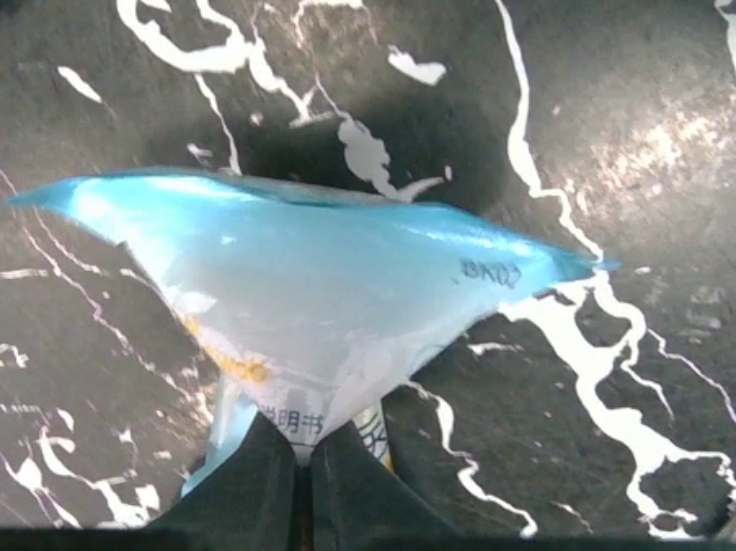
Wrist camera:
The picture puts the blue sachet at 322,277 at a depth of 11.4 centimeters.
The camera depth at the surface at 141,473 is 18.2 centimeters.
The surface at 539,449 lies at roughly 17.1 centimeters from the camera.
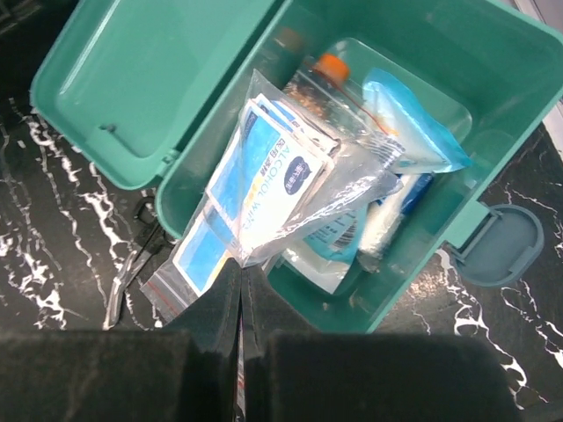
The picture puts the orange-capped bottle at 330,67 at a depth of 31.0 centimeters.
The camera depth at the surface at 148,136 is 27.9 centimeters.
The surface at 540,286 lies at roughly 33.0 centimeters from the camera.
